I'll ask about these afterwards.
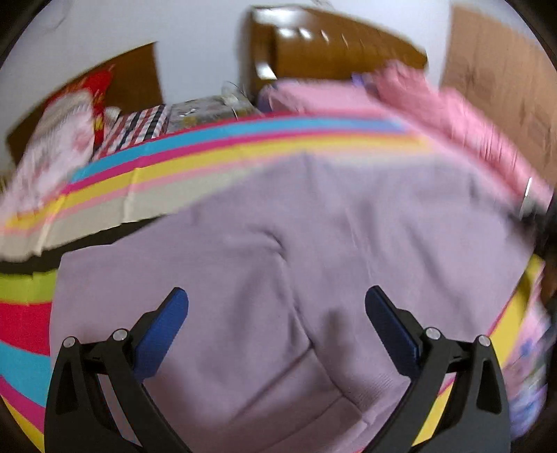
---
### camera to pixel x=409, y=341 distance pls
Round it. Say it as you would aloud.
six centimetres

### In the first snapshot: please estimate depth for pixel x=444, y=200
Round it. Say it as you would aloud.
twenty-three centimetres

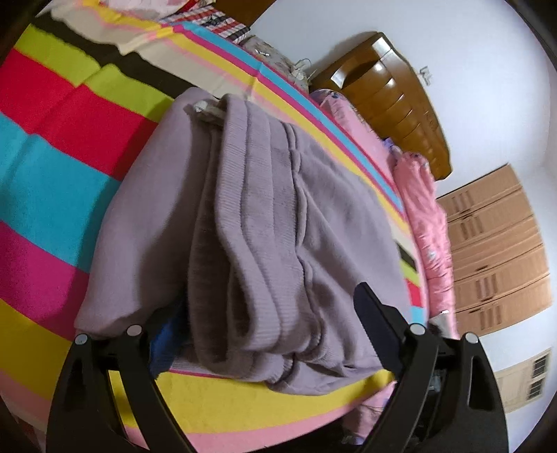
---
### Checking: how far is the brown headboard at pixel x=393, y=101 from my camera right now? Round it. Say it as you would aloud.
one hundred twenty-three centimetres

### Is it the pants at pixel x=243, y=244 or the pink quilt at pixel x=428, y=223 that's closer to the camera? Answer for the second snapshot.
the pants

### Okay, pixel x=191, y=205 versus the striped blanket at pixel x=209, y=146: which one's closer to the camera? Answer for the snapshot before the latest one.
pixel x=191, y=205

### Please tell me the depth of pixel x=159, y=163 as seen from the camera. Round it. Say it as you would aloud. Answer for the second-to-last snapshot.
twenty-nine centimetres

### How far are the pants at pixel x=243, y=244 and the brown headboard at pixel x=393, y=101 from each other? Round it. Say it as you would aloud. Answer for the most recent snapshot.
one hundred seventy-three centimetres

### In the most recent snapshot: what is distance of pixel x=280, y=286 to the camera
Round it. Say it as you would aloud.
ten centimetres

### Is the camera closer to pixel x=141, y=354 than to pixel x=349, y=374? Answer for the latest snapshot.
yes

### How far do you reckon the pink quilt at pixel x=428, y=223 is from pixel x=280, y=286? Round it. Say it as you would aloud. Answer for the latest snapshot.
one hundred thirty centimetres

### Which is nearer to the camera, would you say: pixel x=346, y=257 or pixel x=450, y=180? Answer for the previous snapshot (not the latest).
pixel x=346, y=257

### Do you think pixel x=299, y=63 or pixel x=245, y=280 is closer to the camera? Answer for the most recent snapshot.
pixel x=245, y=280

